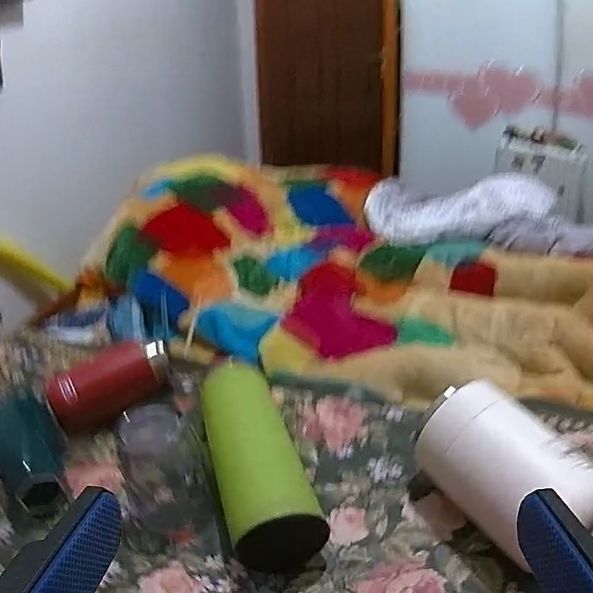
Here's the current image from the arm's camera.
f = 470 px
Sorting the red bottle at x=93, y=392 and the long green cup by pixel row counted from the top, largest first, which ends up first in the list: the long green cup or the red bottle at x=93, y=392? The long green cup
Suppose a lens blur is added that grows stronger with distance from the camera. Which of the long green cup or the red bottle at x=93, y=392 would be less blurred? The long green cup
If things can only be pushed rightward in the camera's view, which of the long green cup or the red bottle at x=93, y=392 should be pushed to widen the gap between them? The long green cup
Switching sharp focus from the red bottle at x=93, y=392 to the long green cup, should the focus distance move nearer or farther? Nearer
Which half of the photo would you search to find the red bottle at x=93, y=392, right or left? Left
